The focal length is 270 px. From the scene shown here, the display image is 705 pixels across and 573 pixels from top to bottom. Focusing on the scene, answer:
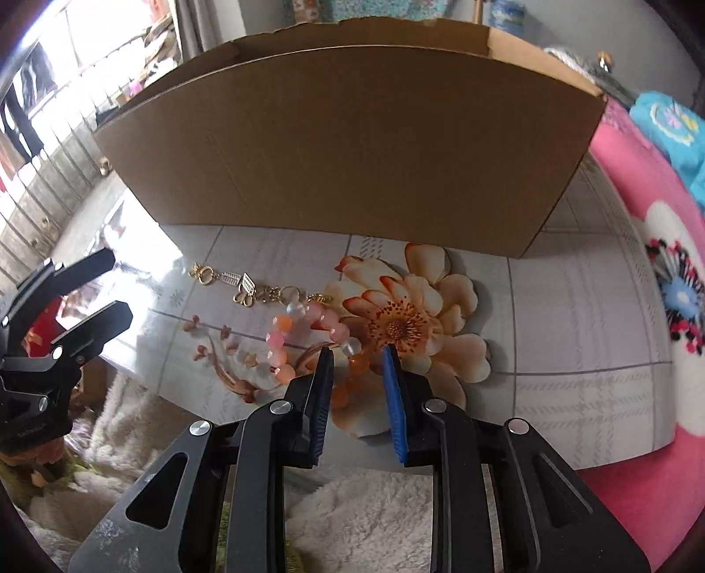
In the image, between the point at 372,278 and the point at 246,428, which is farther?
the point at 372,278

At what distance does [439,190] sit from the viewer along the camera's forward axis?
11.8 centimetres

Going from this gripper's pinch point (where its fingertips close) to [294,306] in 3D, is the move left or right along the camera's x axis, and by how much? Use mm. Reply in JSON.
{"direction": "left", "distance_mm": 35}

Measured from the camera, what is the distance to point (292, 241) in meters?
0.162

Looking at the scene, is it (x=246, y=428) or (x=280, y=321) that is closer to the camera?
(x=246, y=428)

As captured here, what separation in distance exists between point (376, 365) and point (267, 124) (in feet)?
0.394

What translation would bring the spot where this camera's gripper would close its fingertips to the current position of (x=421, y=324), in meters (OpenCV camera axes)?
(0.030, -0.019, 0.001)

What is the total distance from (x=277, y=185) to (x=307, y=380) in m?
0.099

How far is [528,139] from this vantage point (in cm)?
7.8

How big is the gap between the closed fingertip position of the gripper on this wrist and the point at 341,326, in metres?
0.020

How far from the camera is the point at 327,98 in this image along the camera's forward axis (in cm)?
8.3

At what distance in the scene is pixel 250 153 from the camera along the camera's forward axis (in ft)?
0.370

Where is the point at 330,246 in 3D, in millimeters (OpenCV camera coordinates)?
(-17, -24, 157)

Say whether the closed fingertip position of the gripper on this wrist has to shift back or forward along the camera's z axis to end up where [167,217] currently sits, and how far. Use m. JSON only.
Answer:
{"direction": "forward", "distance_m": 0.046}

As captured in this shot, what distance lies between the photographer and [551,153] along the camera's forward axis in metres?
0.080

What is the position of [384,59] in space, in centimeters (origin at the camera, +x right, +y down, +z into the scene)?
(0.8, -7.5, 6.5)

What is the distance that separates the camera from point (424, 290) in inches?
5.46

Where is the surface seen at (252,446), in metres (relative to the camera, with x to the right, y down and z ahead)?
(-0.029, 0.043, 0.060)

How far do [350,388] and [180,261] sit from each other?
0.152 meters

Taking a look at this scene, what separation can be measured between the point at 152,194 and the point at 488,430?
0.242 metres

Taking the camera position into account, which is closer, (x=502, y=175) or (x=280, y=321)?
(x=502, y=175)

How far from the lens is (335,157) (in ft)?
0.363

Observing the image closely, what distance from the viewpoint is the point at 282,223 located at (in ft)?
0.531

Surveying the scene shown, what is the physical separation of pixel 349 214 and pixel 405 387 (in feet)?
0.315

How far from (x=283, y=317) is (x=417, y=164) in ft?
0.325
